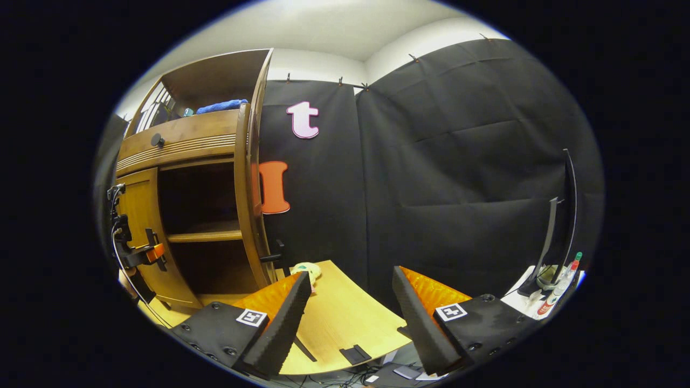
I want to know how far the blue cloth @ 220,106 is from the camera. [inches] Tell me briefly.

The depth is 13.7 inches.

I want to know how far the wooden table @ 345,323 is from the camera. [inches] Tell me briefly.

The depth is 17.5 inches.

I want to know how far the spot at pixel 341,230 is from the camera. [inches] Tell me briefly.

The depth is 45.4 inches.

I want to know how far the spot at pixel 380,293 is from the camera. [inches] Tell me briefly.

The depth is 42.3 inches.

I want to know how far the spot at pixel 325,245 is from the camera. [inches] Tell me briefly.

The depth is 44.1 inches.

I want to know how far the spot at pixel 315,290 is from the camera. [inches] Tell me briefly.

The depth is 27.5 inches.

How far off is the spot at pixel 384,290 from whoever took this picture? [inches] Tell me briefly.

I'd say 41.1 inches.

Along the viewing direction, how far away is the spot at pixel 319,220? [inches] Tell me briefly.

43.3 inches or so.

